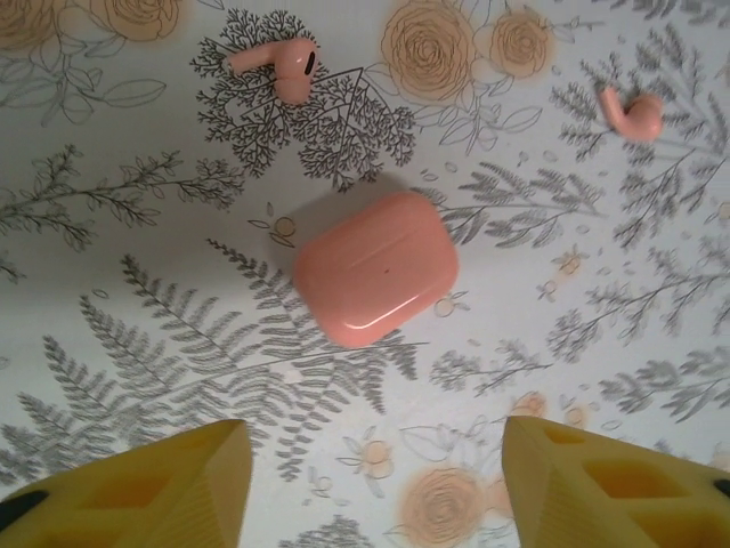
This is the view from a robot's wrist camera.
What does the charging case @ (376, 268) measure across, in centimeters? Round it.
Around 6 cm, I'd say.
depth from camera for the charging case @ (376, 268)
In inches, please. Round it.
About 6 in from the camera.
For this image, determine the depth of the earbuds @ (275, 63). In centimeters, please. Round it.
Approximately 15 cm.
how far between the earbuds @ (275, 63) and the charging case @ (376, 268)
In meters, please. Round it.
Around 0.08 m, point to point.
